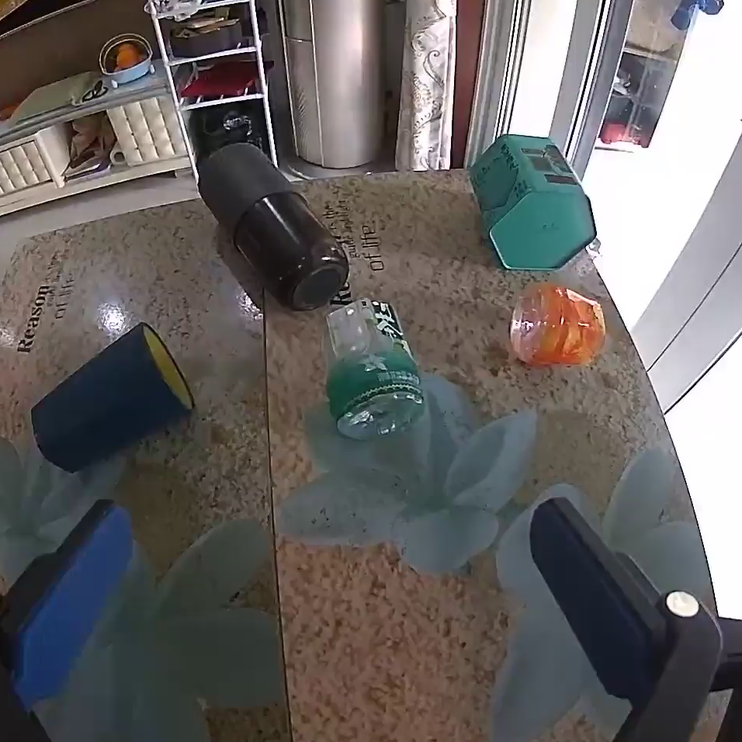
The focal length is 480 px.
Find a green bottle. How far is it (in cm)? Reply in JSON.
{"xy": [375, 396], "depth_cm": 28.6}
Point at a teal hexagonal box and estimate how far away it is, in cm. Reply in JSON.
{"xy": [530, 196], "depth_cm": 33.8}
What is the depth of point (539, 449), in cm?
32.3
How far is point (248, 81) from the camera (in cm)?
139.8
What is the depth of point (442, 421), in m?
0.341
